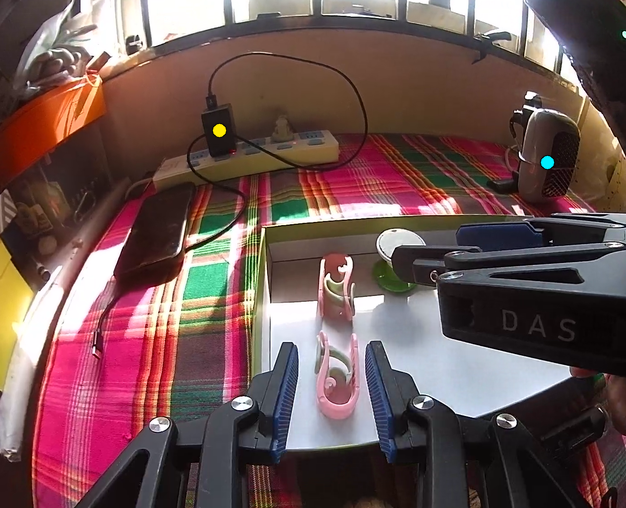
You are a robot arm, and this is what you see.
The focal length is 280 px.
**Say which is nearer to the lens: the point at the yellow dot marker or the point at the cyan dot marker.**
point at the cyan dot marker

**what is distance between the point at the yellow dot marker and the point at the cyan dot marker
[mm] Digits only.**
414

